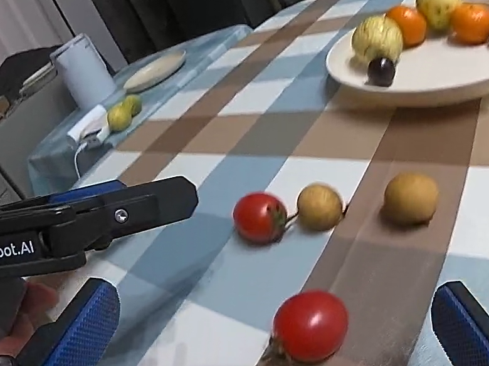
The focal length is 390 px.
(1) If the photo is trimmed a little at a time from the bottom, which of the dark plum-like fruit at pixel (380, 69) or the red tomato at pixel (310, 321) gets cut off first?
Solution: the red tomato
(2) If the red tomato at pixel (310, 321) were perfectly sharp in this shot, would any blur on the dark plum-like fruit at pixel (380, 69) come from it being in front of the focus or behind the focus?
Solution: behind the focus
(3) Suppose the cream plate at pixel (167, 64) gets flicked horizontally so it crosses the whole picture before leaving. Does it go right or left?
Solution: right
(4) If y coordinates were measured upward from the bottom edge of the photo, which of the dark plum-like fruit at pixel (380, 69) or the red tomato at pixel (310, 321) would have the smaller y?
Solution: the red tomato
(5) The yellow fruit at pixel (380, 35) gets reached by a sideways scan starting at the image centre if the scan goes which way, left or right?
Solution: right
